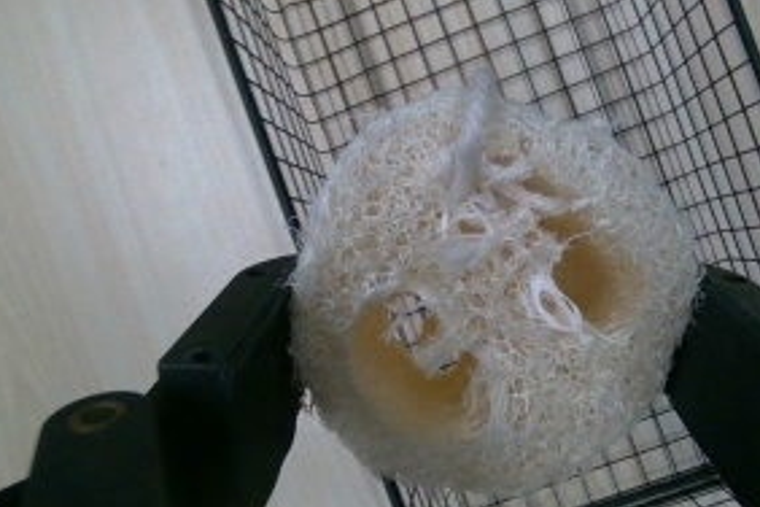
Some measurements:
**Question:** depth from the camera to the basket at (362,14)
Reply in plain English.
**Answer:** The z-distance from the camera to the basket at (362,14) is 25.5 centimeters.

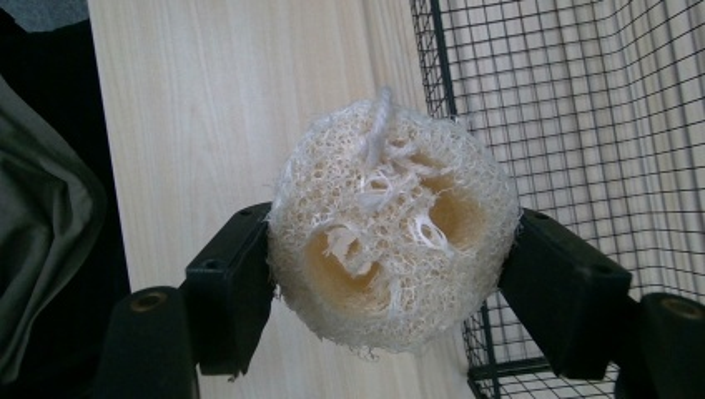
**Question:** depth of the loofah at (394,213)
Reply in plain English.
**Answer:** The z-distance from the camera to the loofah at (394,213) is 7.0 centimeters.

